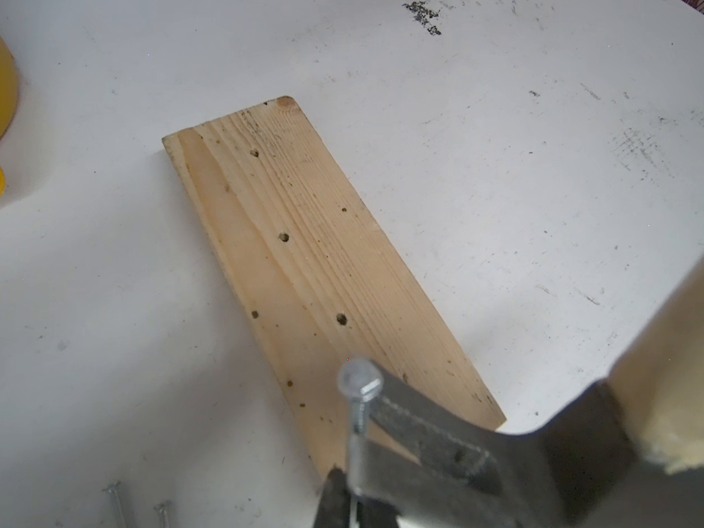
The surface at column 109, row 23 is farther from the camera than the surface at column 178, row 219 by 0.069 metres.
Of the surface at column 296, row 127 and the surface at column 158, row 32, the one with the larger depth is the surface at column 158, row 32.
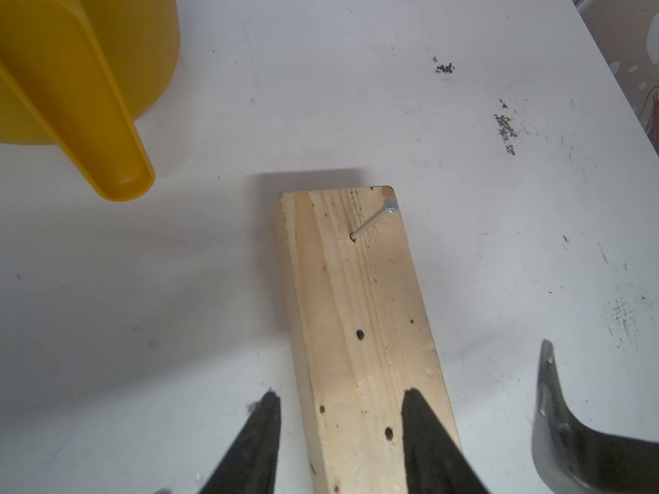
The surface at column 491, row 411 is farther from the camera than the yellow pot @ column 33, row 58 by 0.130 metres.
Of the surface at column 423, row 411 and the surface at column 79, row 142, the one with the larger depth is the surface at column 79, row 142.
